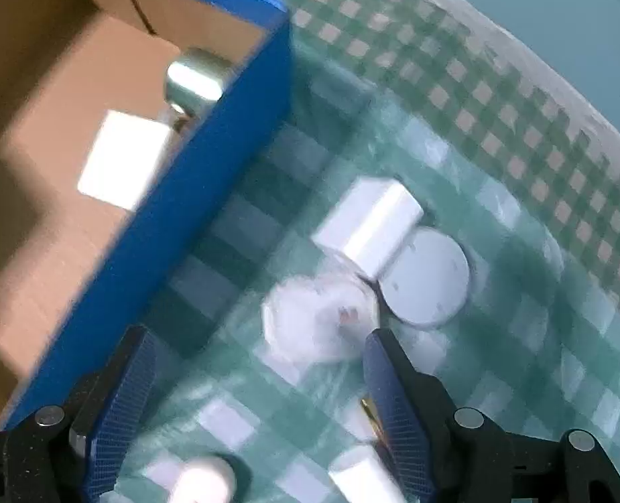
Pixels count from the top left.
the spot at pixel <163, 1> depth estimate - 20.9 centimetres
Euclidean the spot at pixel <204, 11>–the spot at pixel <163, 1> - 3.9 centimetres
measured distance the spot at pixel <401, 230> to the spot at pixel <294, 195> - 7.9 centimetres
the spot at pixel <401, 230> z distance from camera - 22.7 centimetres
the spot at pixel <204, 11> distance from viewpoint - 19.7 centimetres
